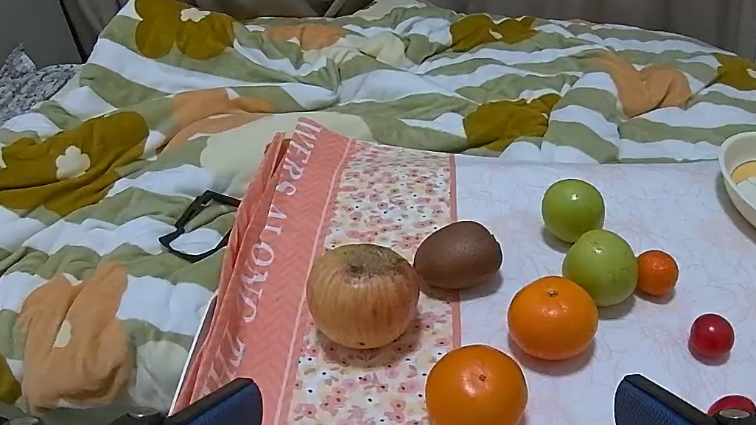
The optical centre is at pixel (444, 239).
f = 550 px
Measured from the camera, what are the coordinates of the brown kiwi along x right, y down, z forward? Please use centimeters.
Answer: (1.5, -0.2, 39.5)
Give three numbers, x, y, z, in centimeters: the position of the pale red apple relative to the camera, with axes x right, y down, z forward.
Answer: (-4.5, 2.3, 33.2)
